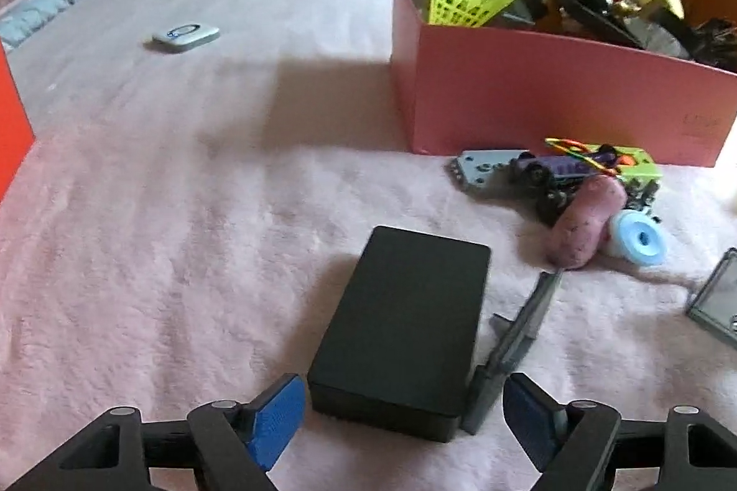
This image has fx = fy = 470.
### Relative to the pink cardboard container near 568,105, is the matte black rectangular box near 405,331 on the left or the right in the image?
Left

### Does moving the matte black rectangular box near 405,331 to where the pink cardboard container near 568,105 is mean moving it farther from the camera or closer to the camera?
Farther

### The matte black rectangular box near 405,331 is the goal: which vertical direction on screen gets the pink cardboard container near 568,105 there?
Down

### Looking at the gripper camera image, is the matte black rectangular box near 405,331 wider than 100 mm? True or false?
False

